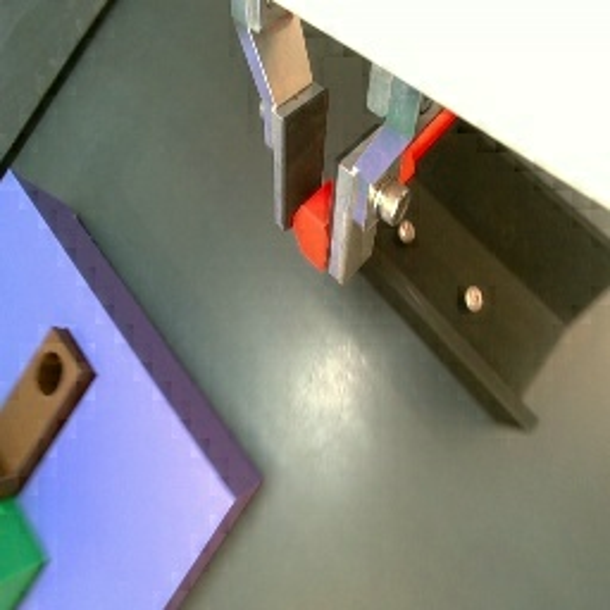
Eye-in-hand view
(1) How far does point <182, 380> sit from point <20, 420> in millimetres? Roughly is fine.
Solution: 91 millimetres
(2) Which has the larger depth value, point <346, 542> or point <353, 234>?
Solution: point <346, 542>
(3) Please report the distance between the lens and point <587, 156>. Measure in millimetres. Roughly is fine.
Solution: 59 millimetres
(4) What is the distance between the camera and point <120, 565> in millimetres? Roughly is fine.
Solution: 201 millimetres
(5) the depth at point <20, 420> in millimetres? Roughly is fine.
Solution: 214 millimetres
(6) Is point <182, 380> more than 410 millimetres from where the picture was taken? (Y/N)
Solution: N
